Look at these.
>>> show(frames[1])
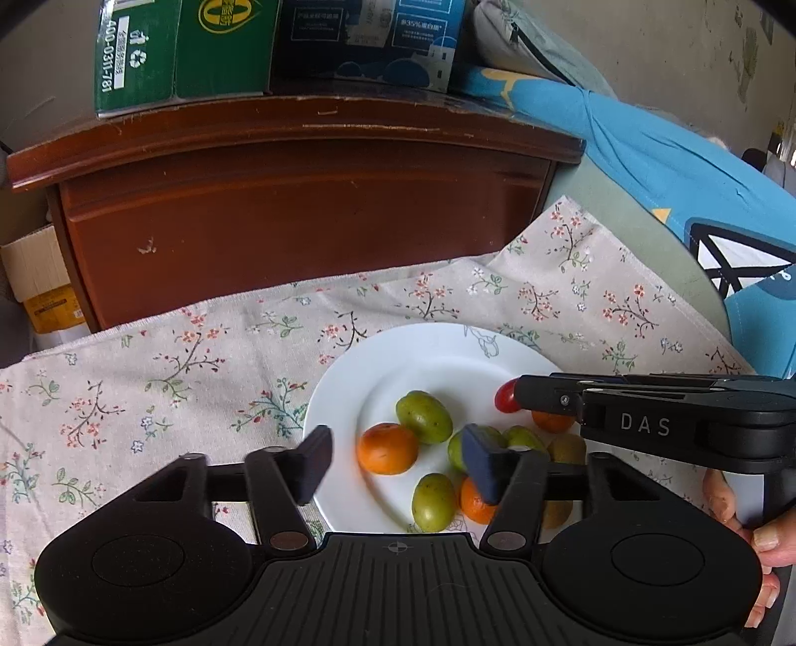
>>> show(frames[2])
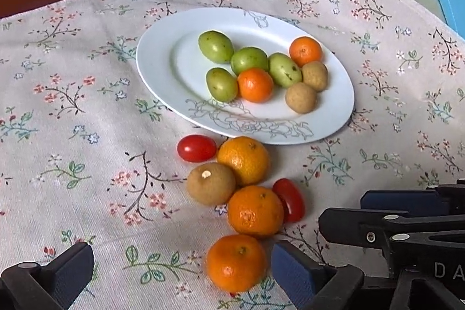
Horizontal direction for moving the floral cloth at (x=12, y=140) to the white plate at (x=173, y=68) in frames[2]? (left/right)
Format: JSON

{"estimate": "right"}

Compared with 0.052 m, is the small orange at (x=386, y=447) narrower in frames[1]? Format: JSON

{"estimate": true}

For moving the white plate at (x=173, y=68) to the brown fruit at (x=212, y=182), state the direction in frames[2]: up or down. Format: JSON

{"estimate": "down"}

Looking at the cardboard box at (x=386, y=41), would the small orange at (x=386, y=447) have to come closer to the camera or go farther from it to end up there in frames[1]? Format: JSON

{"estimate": "farther"}

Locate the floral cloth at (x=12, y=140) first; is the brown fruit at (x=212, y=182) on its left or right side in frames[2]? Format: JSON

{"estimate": "right"}

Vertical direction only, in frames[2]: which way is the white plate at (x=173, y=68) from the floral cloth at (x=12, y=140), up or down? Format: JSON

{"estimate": "up"}

